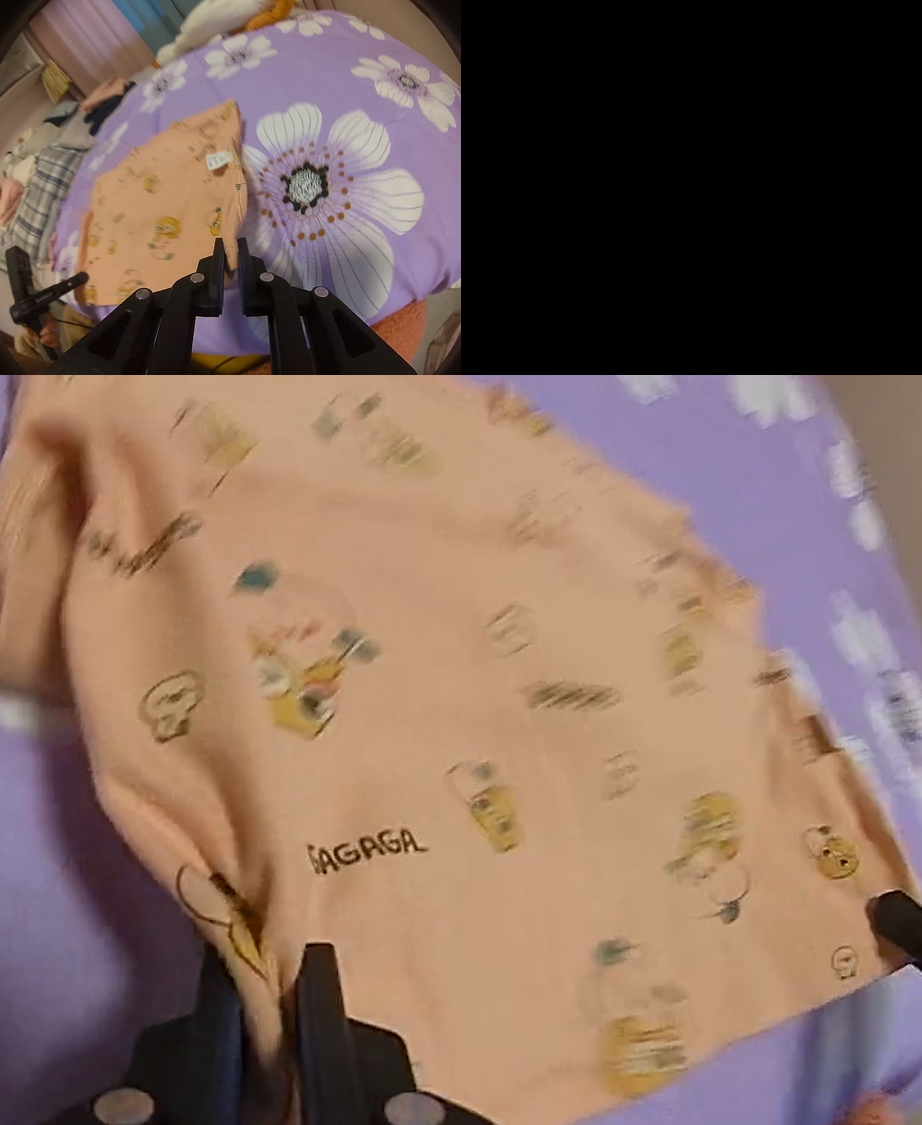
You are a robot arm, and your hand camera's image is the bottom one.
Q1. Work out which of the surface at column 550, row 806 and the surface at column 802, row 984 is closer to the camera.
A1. The surface at column 550, row 806, I think.

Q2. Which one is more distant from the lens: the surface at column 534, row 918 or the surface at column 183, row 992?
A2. Farther: the surface at column 534, row 918

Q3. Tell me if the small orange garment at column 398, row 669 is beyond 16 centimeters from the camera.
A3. yes

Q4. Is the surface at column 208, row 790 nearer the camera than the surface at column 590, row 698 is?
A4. yes

